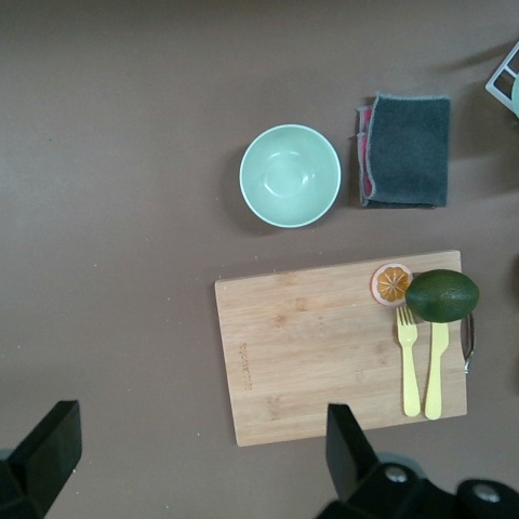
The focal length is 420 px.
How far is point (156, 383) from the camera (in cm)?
58.3
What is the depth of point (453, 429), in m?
0.600
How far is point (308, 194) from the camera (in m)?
0.529
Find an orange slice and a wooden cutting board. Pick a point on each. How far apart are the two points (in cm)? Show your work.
Orange slice: pixel (391, 278), depth: about 55.0 cm
Wooden cutting board: pixel (310, 341), depth: about 56.5 cm
Offset in the image plane: about 13.5 cm
Depth offset = 56.5 - 55.0 = 1.5 cm
Straight-line distance = sqrt(offset in the image plane^2 + depth offset^2) = sqrt(13.5^2 + 1.5^2) = 13.6 cm
